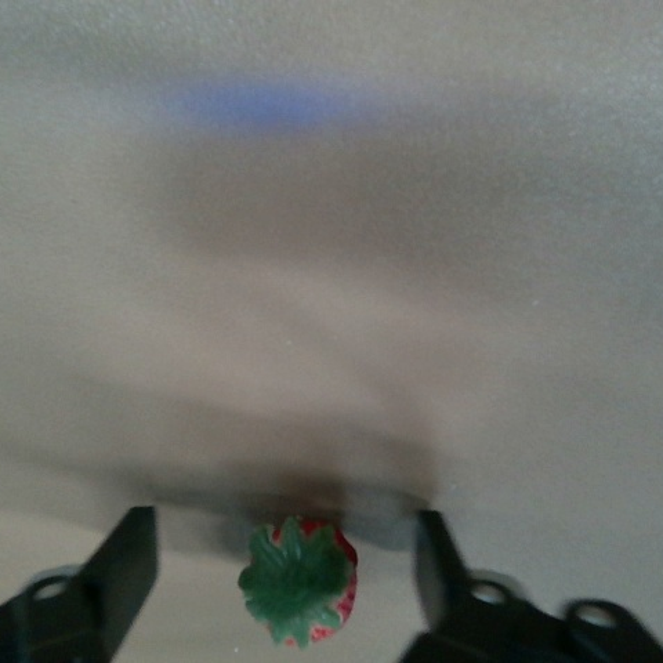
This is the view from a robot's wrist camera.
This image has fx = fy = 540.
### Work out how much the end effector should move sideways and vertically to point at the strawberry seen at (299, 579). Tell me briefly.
Jog 0.4 cm right and 0.1 cm down.

